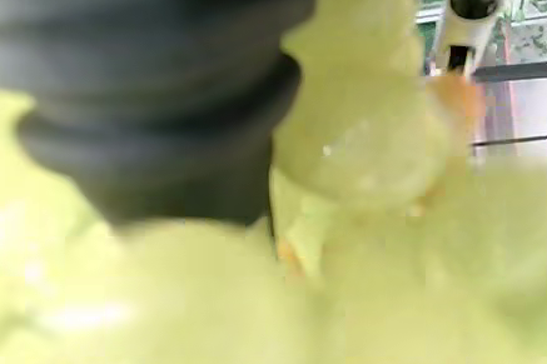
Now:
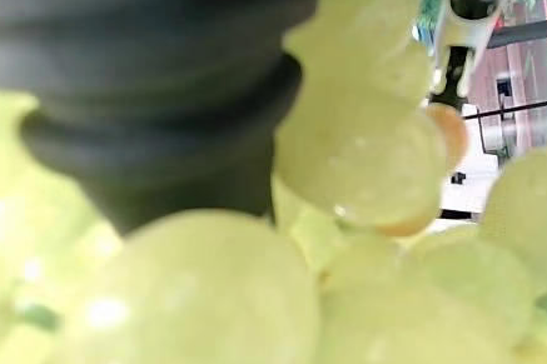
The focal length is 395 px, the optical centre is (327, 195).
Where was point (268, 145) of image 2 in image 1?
on the gripper
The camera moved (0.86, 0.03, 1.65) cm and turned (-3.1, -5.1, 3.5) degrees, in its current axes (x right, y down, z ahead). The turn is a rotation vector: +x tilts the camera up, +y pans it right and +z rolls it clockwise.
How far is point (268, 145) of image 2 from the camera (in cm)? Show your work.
Match in image 1: it moves with the camera, so can't triangulate
Estimated depth: about 7.1 cm
